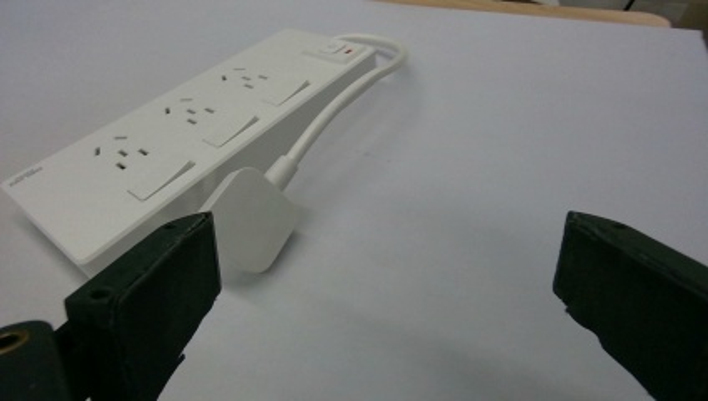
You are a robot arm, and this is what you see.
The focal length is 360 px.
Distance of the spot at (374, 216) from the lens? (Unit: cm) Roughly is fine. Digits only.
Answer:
18
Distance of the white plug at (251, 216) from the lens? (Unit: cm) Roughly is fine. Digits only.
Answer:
15
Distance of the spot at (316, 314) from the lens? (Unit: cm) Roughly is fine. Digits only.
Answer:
14
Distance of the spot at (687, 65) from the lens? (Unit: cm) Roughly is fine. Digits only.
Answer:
26
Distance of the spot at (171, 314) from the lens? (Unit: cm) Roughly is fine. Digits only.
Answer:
7
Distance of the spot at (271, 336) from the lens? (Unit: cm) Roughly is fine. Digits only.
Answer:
14
